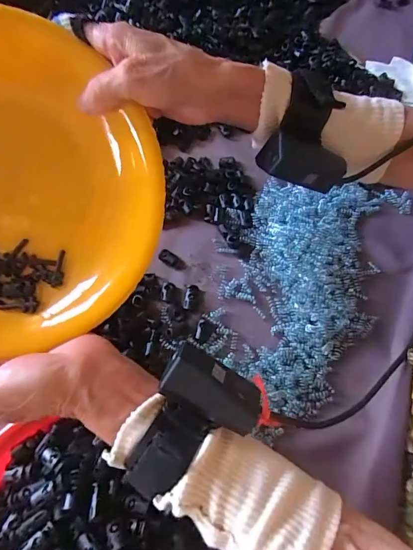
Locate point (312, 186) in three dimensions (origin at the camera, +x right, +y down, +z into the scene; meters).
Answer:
(0.085, -0.072, 0.283)

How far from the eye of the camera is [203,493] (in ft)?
0.842

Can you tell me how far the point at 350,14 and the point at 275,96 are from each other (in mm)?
412

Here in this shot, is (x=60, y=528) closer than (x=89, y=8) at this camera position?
Yes

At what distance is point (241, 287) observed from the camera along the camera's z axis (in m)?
0.408

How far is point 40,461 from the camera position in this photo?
1.184 feet

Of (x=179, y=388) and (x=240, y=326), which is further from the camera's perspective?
(x=240, y=326)

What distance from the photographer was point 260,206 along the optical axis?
428mm

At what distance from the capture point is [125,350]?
0.385m

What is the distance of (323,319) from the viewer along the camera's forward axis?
0.378m

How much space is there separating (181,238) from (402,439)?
29.1cm

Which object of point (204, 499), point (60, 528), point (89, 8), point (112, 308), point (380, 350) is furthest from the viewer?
point (89, 8)

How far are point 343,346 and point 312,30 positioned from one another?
0.457m

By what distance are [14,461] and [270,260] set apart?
29.4 centimetres

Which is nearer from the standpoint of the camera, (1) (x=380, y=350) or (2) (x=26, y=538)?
(2) (x=26, y=538)

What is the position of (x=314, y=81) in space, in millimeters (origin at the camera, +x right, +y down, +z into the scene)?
(146, -261, 457)

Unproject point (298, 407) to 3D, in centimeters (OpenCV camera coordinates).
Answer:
(9.0, 12.3, 36.8)

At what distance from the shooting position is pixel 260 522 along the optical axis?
24.9cm

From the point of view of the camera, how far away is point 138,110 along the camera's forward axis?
0.261m

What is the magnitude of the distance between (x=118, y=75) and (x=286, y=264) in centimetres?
25.1

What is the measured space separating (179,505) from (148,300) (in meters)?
0.200

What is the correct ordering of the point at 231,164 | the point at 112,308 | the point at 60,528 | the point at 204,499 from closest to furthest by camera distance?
the point at 204,499 < the point at 112,308 < the point at 60,528 < the point at 231,164

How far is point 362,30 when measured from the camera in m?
0.510
